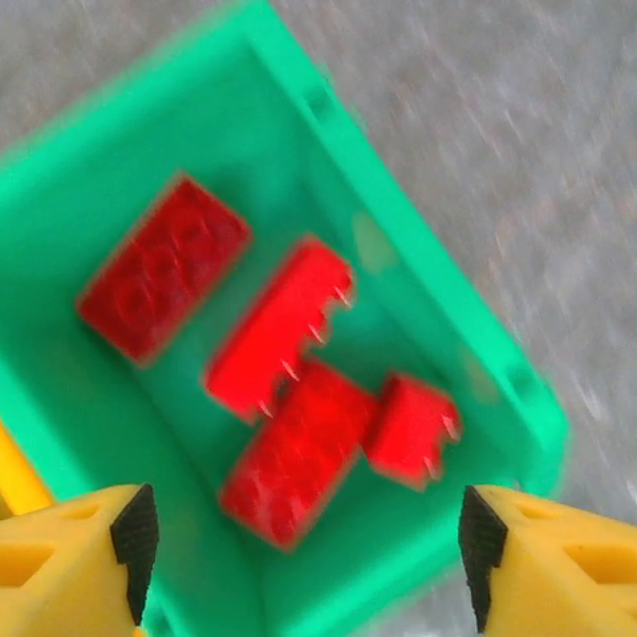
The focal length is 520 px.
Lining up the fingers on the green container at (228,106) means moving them 23 mm to the left and 61 mm up.
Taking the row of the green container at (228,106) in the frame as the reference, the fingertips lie below it.
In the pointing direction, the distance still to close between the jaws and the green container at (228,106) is 95 mm.
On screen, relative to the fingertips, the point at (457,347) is higher.
